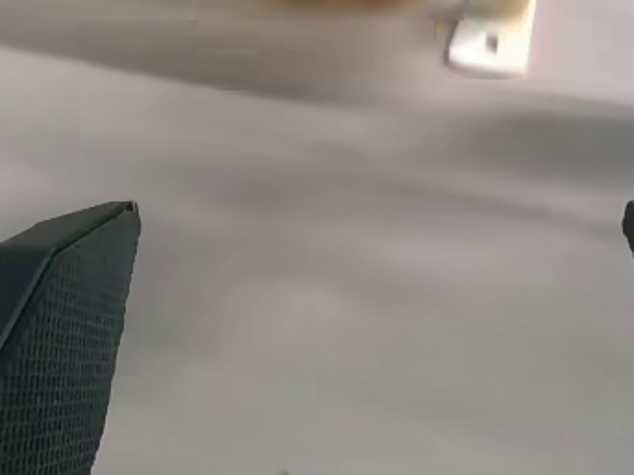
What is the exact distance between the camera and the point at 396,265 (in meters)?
0.27

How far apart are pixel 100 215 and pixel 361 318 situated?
0.532 feet

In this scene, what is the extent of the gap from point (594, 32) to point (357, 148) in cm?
20.6

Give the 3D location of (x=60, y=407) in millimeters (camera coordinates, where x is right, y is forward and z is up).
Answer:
(-26, 75, -17)

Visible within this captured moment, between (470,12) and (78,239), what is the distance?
0.40 metres

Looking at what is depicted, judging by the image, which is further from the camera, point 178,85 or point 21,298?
point 178,85

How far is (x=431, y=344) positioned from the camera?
0.24 metres

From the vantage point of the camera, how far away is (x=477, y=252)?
274 mm

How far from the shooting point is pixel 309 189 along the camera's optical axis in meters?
0.30

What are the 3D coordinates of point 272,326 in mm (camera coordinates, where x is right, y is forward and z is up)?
(-14, 241, -29)

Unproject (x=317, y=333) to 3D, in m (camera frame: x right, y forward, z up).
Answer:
(0.000, 0.239, -0.031)

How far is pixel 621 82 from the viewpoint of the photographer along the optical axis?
1.273ft

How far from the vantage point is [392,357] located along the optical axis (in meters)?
0.23

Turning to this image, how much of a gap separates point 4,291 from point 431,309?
0.632ft

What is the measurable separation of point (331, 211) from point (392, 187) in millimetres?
32

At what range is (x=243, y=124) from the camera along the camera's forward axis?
0.34m

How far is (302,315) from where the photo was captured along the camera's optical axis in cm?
24.6

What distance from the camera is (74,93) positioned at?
0.37m

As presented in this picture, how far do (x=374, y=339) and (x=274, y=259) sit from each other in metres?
0.05

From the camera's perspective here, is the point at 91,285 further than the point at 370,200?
No

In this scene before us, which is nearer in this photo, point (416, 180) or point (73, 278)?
point (73, 278)
